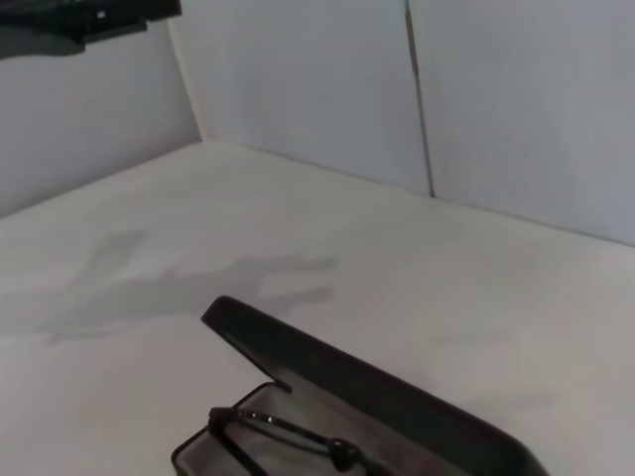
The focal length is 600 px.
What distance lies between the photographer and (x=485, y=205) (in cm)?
43.7

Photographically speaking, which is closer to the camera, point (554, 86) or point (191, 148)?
point (554, 86)

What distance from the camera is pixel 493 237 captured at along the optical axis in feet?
1.33

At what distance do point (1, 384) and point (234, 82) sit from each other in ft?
1.32

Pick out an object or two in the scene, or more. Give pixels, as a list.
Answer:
- glasses (298, 434)
- lid (366, 382)

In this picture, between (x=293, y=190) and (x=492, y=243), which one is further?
(x=293, y=190)

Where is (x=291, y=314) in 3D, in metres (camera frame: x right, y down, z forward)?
(-0.021, 0.048, 0.379)

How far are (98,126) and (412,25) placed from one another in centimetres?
42.8

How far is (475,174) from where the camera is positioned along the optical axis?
0.43 m

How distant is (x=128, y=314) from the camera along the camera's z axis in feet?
1.38

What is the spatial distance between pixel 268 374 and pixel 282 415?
0.82 inches

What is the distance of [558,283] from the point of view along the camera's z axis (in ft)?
1.18

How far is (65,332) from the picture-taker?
417 millimetres

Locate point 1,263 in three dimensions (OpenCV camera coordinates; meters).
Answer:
(-0.288, 0.021, 0.542)

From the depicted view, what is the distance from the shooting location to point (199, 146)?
73.1cm

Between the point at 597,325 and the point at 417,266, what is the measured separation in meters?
0.11

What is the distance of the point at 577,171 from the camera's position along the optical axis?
1.230 feet

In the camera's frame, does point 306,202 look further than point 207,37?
No
